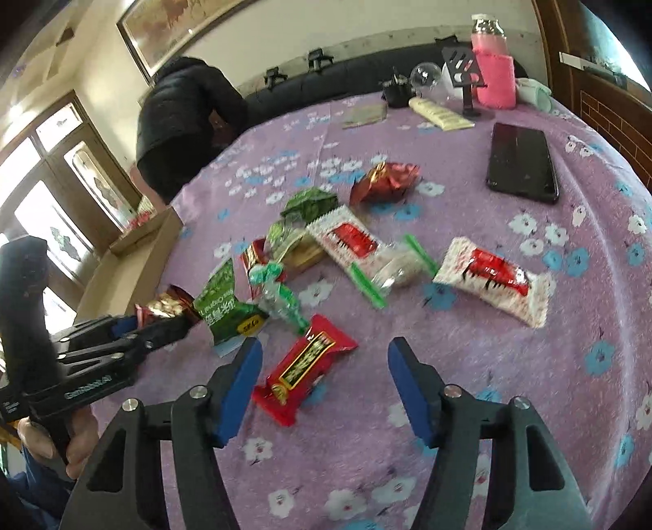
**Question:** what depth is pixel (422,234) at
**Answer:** ~185 millimetres

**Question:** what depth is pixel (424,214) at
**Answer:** ~197 millimetres

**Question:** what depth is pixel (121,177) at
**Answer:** ~2291 millimetres

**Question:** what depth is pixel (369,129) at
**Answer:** ~359 millimetres

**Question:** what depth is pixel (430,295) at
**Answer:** ~150 millimetres

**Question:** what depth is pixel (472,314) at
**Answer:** ~130 millimetres

